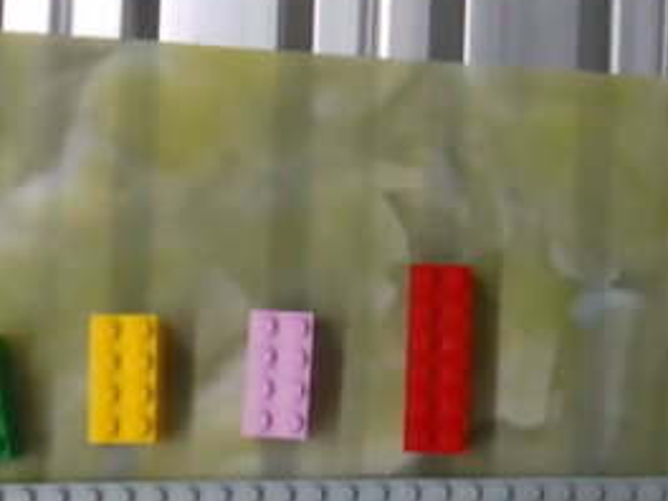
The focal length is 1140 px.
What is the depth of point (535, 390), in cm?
29.9
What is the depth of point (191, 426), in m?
0.292
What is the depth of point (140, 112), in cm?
29.6
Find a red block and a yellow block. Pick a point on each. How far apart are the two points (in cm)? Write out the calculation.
Red block: pixel (439, 282), depth ~ 28.8 cm
Yellow block: pixel (125, 337), depth ~ 28.2 cm
Gap across the image ~ 7.9 cm
Depth gap = 28.8 - 28.2 = 0.6 cm
Total distance = sqrt(gap across the image**2 + depth gap**2) = sqrt(7.9**2 + 0.6**2) = 7.9 cm
